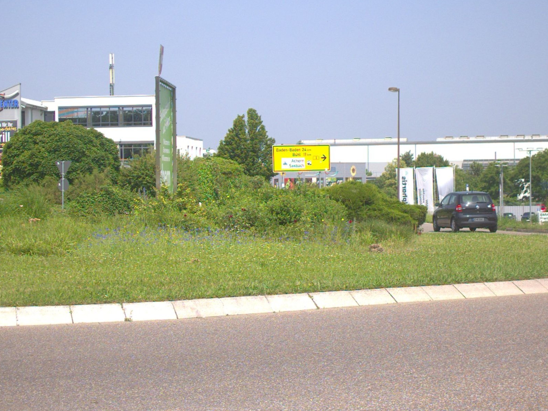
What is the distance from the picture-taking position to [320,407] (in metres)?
7.46

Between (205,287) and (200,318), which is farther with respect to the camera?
(205,287)

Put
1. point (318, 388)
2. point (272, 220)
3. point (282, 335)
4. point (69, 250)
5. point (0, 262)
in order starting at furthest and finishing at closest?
point (272, 220)
point (69, 250)
point (0, 262)
point (282, 335)
point (318, 388)

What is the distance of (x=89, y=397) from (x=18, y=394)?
0.54 metres

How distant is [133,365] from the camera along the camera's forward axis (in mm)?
8912

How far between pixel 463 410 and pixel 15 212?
41.2 feet

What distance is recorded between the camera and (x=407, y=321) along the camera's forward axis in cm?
1147

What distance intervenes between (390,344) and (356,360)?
35.3 inches

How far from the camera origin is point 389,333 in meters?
10.6

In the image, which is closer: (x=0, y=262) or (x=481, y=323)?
(x=481, y=323)

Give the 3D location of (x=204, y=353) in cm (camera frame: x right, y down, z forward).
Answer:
(-56, 119, 959)

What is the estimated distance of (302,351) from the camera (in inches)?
383

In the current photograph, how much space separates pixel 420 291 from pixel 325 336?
9.83ft

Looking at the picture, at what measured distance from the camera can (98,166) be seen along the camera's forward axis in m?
59.1

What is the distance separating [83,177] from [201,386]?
51.9 meters

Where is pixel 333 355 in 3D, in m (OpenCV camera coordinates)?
(0.48, 1.20, 9.49)

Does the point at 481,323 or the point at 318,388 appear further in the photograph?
the point at 481,323

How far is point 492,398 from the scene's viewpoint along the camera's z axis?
7.81m

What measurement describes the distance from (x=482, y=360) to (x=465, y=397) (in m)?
1.66

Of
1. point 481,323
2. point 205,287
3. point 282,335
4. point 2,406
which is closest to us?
point 2,406

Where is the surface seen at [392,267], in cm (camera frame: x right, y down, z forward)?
(153, 80, 1531)

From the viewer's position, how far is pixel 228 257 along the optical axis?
16437 millimetres

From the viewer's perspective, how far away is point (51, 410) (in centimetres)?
735
